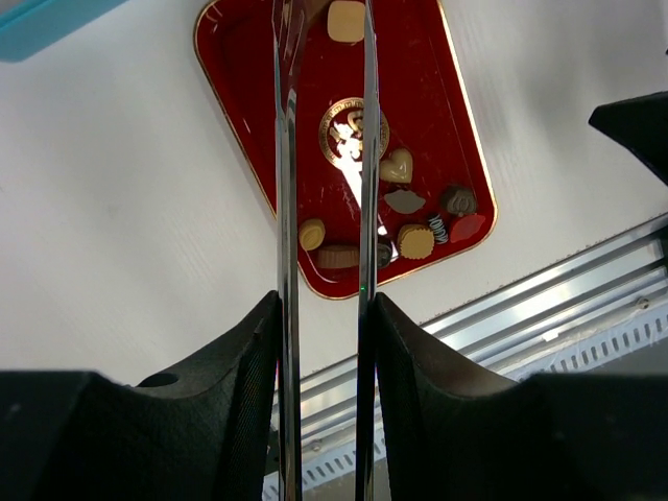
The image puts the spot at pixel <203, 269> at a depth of 35.3 centimetres.
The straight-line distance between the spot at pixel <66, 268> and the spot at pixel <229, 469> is 35.0 centimetres.
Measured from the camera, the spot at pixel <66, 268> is 34.5 centimetres away.
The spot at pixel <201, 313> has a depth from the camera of 36.8 centimetres.
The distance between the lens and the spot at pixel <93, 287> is 35.3 centimetres.
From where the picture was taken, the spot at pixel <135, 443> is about 4.1 centimetres away.
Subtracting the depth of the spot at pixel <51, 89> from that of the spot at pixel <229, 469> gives -23.0 centimetres.
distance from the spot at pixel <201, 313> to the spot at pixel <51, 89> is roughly 20.8 centimetres
